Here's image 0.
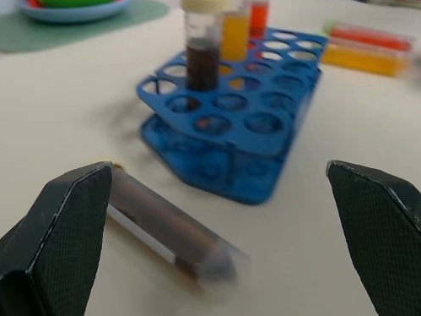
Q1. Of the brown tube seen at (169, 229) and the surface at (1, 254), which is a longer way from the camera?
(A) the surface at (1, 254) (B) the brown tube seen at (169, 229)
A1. B

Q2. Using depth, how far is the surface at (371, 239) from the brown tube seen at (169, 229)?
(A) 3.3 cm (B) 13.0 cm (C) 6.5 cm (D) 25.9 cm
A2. B

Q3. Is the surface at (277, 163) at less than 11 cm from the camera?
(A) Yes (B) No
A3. B

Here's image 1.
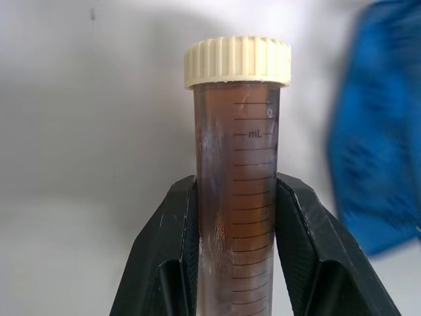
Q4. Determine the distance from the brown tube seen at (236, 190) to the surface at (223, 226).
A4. 1.2 cm.

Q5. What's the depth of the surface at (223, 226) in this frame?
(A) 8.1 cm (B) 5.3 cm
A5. A

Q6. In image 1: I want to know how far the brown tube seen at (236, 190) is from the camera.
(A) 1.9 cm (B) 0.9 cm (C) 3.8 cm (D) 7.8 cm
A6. D

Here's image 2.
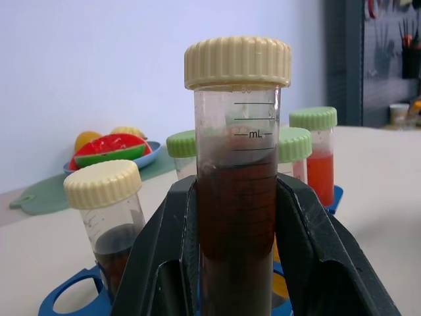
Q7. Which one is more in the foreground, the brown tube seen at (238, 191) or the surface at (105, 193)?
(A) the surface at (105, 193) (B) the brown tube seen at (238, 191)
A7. B

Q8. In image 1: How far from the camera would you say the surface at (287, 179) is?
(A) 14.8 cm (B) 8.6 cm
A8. B

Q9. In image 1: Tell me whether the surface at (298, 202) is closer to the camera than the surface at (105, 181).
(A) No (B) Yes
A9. B

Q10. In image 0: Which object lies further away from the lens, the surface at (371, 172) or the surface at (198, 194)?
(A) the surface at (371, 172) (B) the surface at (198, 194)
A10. B

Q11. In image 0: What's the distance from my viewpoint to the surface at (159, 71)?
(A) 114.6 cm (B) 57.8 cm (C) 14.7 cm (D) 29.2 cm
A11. D

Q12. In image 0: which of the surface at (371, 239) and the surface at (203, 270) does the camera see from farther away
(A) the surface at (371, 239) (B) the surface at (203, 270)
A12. B

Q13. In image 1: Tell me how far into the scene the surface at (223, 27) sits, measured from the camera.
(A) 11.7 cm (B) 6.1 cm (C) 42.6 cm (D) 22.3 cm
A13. A

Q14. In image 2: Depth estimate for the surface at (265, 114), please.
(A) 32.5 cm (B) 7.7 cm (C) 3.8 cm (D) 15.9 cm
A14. B

